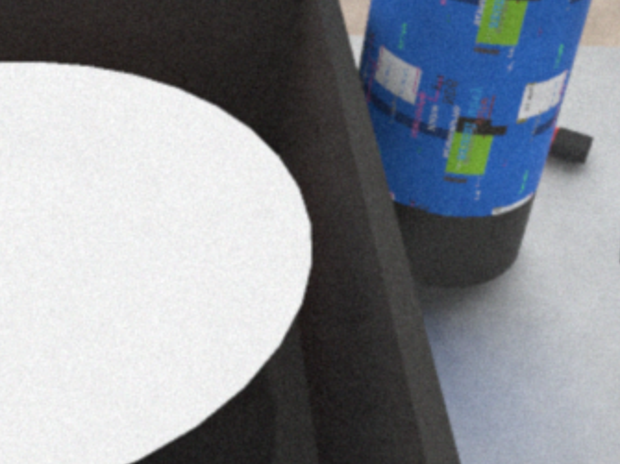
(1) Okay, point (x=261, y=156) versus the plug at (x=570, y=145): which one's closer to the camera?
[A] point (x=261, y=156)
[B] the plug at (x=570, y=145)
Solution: [A]
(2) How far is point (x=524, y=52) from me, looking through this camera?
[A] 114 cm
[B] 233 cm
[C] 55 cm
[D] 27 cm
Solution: [C]
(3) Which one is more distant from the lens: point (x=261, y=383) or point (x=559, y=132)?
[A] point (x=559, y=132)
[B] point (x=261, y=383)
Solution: [A]
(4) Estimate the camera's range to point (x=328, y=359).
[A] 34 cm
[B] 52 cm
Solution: [B]
